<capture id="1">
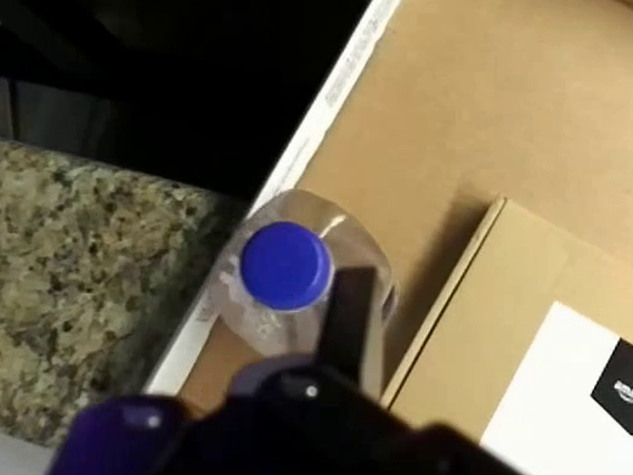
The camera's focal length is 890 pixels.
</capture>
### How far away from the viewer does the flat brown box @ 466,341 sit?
~44.8 cm

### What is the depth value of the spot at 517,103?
~49.1 cm

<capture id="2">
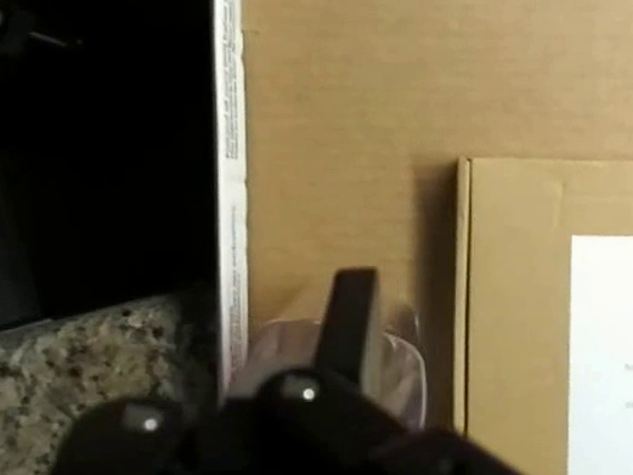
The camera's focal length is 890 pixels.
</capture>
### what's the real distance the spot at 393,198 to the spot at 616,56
~13.0 cm

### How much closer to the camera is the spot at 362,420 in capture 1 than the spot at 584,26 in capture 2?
31.0 cm

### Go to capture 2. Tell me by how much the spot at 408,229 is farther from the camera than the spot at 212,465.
~31.7 cm

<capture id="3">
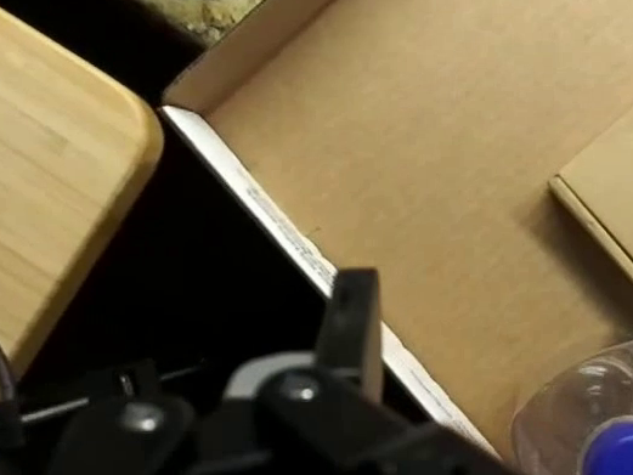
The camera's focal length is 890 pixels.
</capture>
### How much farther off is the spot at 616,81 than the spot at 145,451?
~30.2 cm

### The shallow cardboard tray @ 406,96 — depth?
~43.2 cm

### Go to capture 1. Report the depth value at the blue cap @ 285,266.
~30.8 cm

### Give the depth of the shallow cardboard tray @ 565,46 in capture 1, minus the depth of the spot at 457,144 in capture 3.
6.9 cm

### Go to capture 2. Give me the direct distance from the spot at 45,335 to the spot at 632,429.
~28.4 cm

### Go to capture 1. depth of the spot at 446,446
~9.5 cm

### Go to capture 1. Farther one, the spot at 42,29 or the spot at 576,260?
the spot at 42,29

